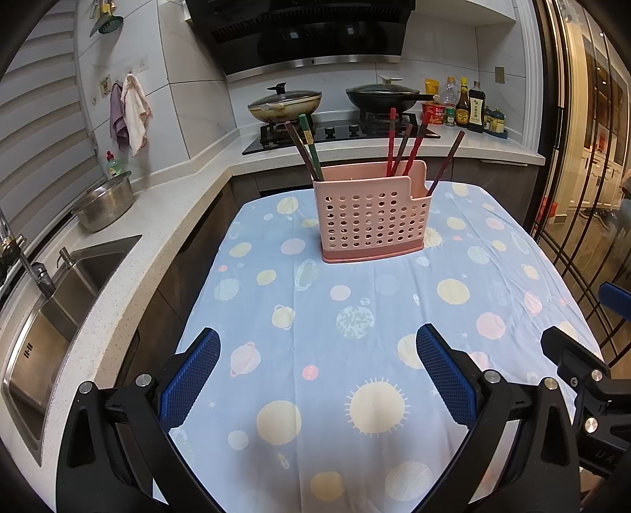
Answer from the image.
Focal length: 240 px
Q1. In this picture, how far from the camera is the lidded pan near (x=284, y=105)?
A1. 78.6 cm

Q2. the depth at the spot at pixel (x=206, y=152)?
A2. 83.6 cm

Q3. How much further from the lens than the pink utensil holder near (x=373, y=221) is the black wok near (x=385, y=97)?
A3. 40.8 cm

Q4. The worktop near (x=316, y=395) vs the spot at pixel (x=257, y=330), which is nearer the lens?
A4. The worktop near (x=316, y=395)

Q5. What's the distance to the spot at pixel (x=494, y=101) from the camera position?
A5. 85.6 cm

